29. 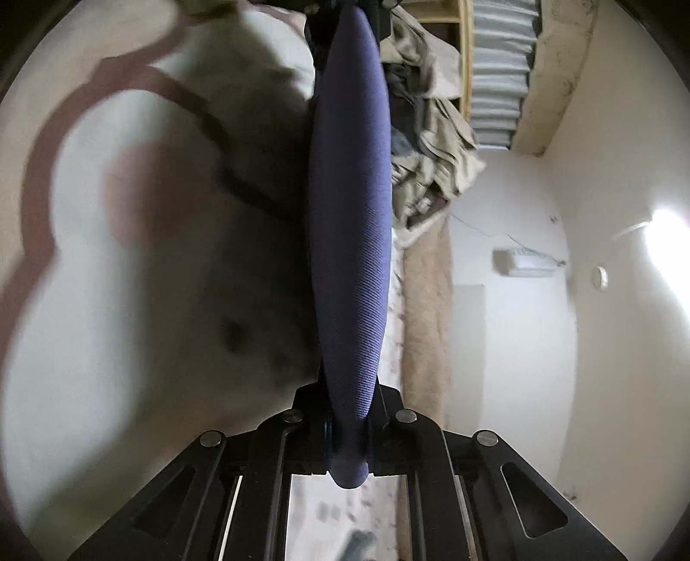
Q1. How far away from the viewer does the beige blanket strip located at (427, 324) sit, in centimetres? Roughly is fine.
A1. around 101 cm

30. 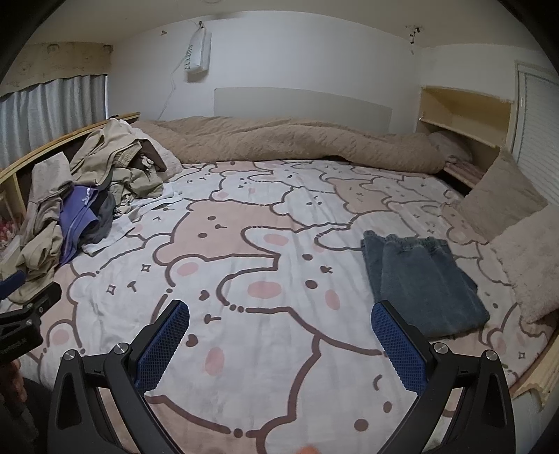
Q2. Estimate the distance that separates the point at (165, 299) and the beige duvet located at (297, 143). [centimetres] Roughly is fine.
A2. around 93 cm

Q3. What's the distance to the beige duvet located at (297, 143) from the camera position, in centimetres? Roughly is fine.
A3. around 100 cm

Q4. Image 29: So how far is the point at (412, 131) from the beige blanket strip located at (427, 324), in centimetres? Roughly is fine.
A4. around 72 cm

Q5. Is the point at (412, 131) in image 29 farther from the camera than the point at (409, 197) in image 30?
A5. no

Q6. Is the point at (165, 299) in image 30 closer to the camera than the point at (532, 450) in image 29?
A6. yes

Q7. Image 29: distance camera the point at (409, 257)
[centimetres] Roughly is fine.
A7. around 102 cm

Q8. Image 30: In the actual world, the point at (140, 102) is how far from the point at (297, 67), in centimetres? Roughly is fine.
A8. around 105 cm

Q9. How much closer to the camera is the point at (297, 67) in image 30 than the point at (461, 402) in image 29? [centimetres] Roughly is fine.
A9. 21 cm

